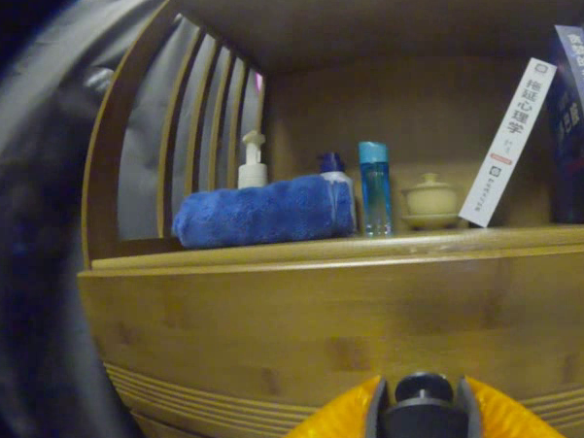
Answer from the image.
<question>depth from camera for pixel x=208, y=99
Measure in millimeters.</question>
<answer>429 mm</answer>
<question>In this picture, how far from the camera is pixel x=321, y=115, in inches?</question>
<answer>21.8 in</answer>
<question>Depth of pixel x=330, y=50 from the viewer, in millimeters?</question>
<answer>508 mm</answer>
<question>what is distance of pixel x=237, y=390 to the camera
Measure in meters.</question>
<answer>0.184 m</answer>
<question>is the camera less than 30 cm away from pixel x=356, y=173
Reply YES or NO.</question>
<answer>NO</answer>
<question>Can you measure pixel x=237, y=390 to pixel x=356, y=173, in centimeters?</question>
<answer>42.6 cm</answer>
